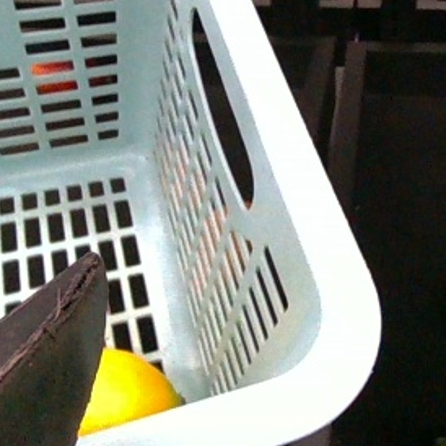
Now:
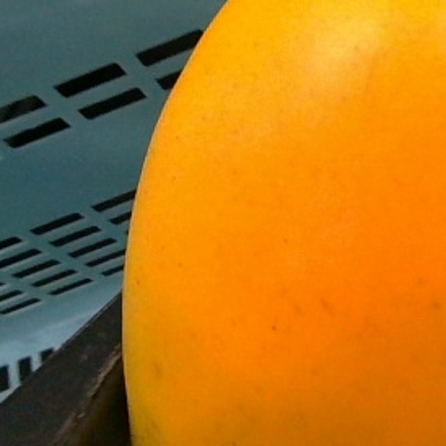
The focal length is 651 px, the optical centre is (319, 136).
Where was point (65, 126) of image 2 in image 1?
out of view
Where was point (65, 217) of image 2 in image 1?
out of view
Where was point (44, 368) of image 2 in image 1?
on the gripper
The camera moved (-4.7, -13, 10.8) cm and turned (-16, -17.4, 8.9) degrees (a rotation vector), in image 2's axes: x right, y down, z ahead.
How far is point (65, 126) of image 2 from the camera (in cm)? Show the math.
Same point in image 1: out of view, so can't triangulate
Depth ≈ 24.5 cm
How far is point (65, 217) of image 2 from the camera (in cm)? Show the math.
Same point in image 1: out of view, so can't triangulate
Depth ≈ 28.7 cm
